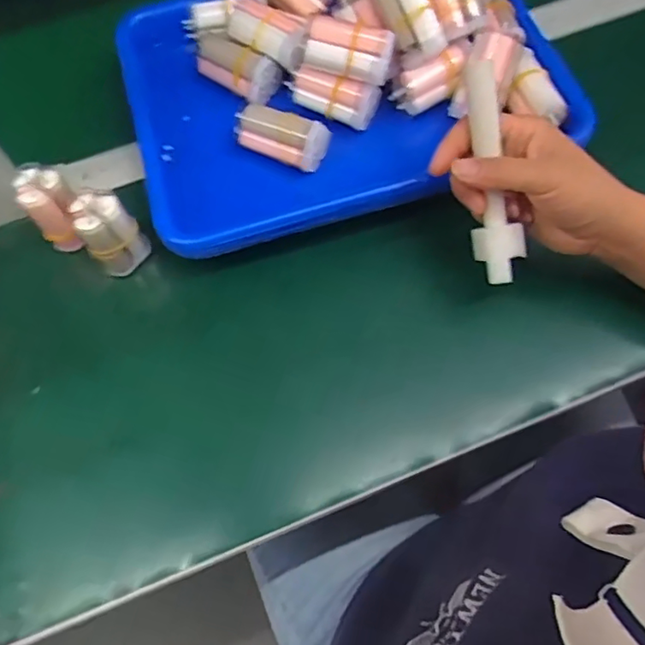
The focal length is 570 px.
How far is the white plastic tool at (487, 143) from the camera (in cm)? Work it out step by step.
Edge pixels: (490, 60), (500, 285)
Physical span across the line of sight ≈ 14.1 cm
Span in pixels = √((500 − 490)² + (285 − 60)²) = 225 px
Distance = focal length × physical span ÷ span in pixels = 570 × 14.1 ÷ 225 = 35.7 cm
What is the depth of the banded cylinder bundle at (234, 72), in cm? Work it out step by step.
Edge pixels: (197, 41), (278, 89)
Physical span across the line of sight ≈ 7.6 cm
Span in pixels = √((278 − 197)² + (89 − 41)²) = 94 px
Distance = focal length × physical span ÷ span in pixels = 570 × 7.6 ÷ 94 = 46.1 cm
